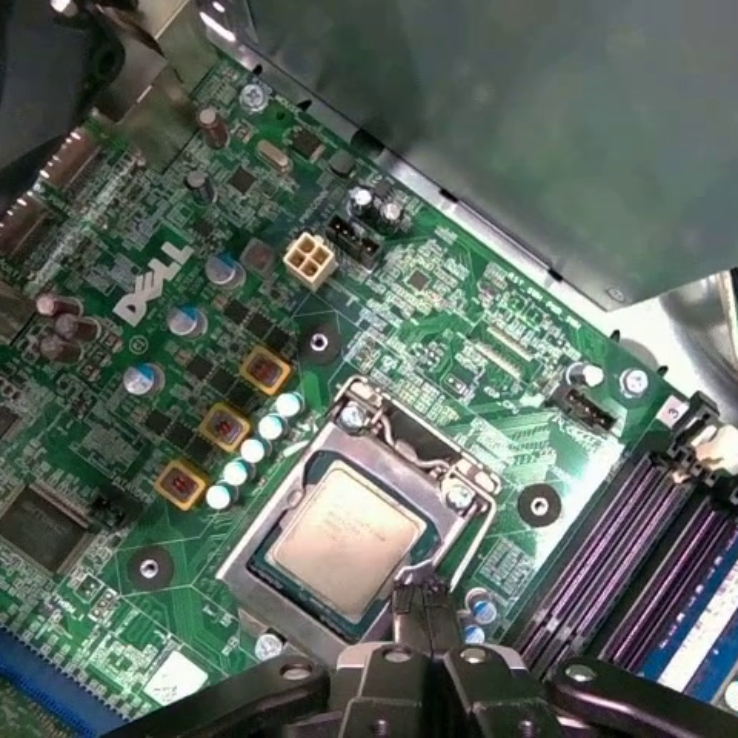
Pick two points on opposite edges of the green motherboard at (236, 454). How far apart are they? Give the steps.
Actual size: about 15.8 cm
Opposite edges: (71, 676), (424, 203)
Size in the image = sqrt((424 - 71)^2 + (676 - 203)^2) = 590 px
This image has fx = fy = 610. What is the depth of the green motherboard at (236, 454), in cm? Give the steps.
Distance = focal length * actual size / size in the image = 610 * 15.8 / 590 = 16.3 cm
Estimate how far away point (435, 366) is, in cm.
16.8
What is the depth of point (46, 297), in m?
0.15
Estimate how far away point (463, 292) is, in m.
0.17
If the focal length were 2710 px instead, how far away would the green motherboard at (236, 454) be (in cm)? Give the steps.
Distance = focal length * actual size / size in the image = 2710 * 15.8 / 590 = 72.6 cm
